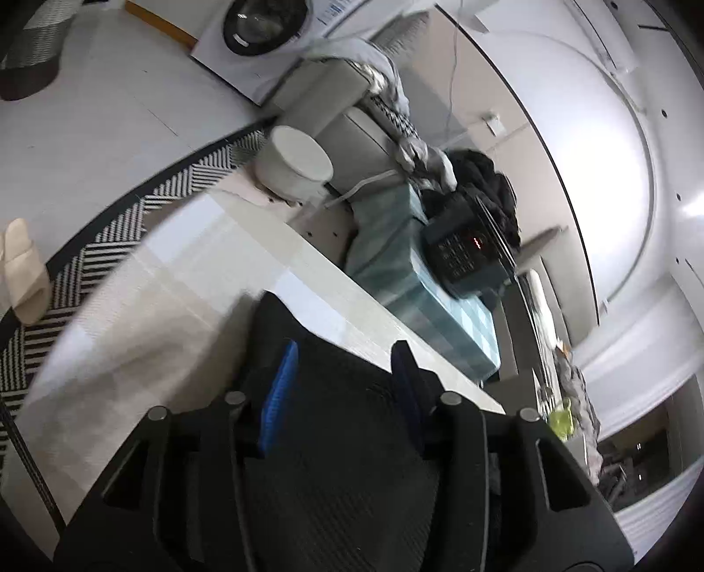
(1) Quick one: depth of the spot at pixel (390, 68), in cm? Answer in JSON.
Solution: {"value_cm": 102.3}
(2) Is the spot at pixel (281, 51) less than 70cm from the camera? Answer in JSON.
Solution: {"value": false}
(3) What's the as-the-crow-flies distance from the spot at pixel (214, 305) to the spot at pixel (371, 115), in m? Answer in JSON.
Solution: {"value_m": 1.397}
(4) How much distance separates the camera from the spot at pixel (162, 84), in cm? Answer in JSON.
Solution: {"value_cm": 87.9}
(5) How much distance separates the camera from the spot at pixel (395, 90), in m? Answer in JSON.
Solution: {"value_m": 1.122}
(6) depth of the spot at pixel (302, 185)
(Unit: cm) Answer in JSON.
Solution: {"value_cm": 97.3}
